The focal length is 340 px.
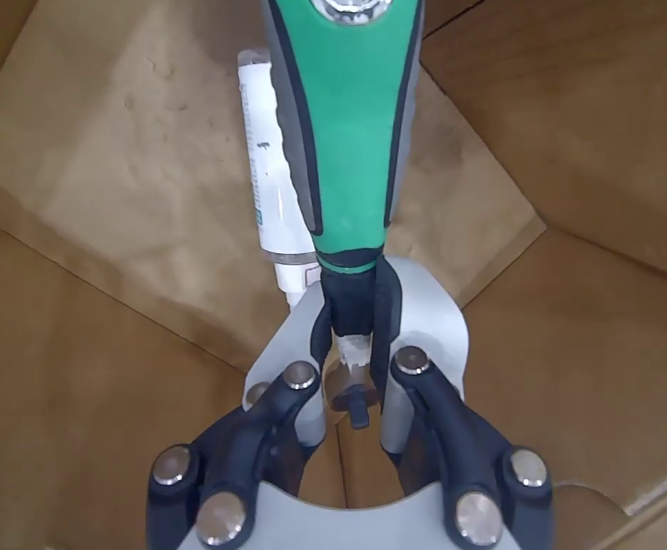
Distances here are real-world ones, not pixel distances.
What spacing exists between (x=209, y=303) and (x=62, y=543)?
13.0 centimetres

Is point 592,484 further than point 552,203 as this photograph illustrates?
No

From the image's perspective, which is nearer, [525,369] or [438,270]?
[525,369]

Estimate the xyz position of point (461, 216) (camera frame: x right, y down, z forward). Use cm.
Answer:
(8.1, -3.6, 21.7)

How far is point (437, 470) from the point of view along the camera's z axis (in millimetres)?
68

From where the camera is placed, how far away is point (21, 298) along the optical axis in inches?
7.01

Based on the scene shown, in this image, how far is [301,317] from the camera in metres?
0.107

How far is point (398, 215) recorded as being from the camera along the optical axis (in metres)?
0.213

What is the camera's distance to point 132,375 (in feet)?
0.632

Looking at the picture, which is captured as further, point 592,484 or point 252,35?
point 252,35

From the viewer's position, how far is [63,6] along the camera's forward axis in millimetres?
154

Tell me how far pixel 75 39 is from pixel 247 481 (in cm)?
20.9

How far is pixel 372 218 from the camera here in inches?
3.73

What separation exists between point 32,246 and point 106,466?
13.1cm

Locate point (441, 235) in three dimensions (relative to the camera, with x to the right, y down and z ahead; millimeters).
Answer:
(69, -24, 222)

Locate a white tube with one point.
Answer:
(265, 177)

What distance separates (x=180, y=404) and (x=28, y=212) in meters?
0.135

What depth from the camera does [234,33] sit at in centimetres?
16.7
